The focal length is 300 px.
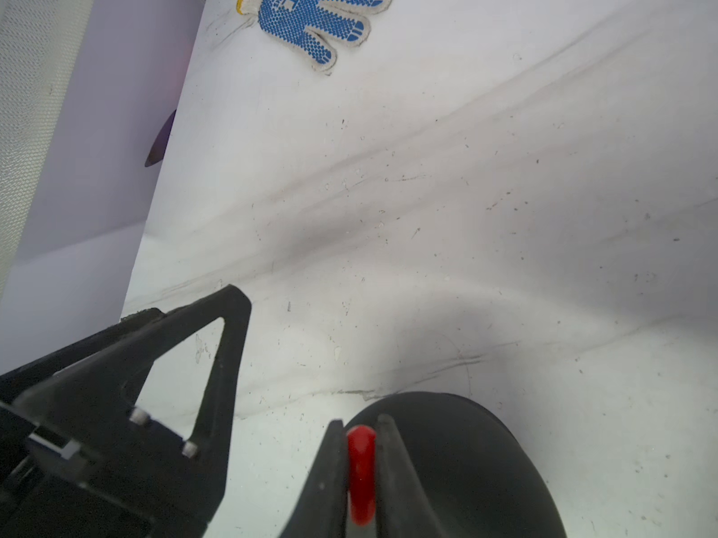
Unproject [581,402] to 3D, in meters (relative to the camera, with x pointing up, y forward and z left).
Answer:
(-0.074, 0.181, -0.132)

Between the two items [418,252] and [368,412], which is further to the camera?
[418,252]

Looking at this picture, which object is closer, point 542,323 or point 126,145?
point 542,323

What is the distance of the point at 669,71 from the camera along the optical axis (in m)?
0.185

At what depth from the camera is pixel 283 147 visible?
325 mm

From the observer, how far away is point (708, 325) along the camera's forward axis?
0.162 metres

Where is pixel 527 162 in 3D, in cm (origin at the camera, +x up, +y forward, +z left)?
(7.1, 21.4, -12.0)

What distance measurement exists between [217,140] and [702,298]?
457mm

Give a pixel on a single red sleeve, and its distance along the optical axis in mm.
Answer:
(361, 471), 81 mm

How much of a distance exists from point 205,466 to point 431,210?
0.675 ft

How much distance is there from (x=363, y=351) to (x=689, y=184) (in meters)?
0.228

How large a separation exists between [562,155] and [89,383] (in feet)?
0.874

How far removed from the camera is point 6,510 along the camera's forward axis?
8.1 cm

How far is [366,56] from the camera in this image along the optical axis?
293 millimetres

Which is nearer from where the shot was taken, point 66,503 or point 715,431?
point 66,503

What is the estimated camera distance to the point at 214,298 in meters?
0.133

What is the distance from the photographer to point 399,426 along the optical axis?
142mm

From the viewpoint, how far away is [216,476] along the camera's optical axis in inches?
4.36
